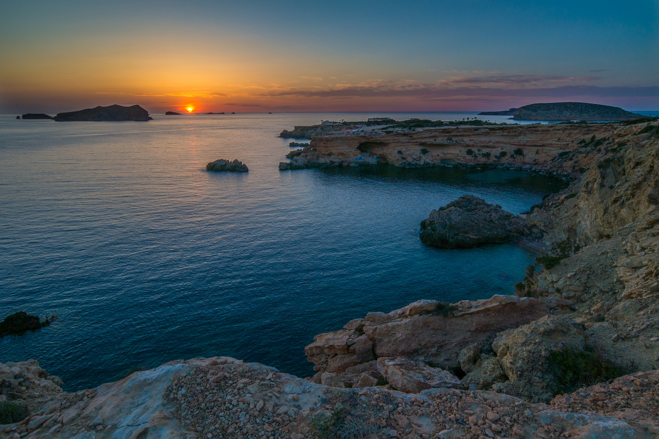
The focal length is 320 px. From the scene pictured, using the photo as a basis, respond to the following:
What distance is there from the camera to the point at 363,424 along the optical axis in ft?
35.6

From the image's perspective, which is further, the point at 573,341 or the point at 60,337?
the point at 60,337

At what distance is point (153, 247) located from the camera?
42688 millimetres

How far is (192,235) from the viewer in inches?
1870

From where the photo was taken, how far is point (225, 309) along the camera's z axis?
30922 millimetres

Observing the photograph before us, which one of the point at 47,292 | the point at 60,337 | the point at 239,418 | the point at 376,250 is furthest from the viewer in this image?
the point at 376,250

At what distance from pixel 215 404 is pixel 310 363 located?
14252 millimetres

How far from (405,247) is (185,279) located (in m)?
28.6

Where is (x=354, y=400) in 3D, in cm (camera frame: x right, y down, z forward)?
(93, 684, 1216)

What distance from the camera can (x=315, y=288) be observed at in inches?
1362

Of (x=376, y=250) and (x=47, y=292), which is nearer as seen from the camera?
(x=47, y=292)

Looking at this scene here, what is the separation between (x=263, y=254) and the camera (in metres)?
42.0

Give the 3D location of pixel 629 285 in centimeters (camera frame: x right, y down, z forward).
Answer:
(1890, 419, 2030)

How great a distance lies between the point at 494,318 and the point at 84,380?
29.4 m

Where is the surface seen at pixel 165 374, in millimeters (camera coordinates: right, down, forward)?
(-6762, 6392, 13305)

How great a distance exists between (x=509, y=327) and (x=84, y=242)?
4928 cm

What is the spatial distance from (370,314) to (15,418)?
789 inches

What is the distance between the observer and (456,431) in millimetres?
10430

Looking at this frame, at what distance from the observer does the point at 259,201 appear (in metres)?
66.2

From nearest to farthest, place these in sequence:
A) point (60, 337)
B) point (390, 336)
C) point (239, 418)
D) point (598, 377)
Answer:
point (239, 418)
point (598, 377)
point (390, 336)
point (60, 337)

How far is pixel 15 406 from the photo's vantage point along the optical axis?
531 inches

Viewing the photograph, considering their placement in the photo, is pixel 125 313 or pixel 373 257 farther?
pixel 373 257

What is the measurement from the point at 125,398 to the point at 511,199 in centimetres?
7481
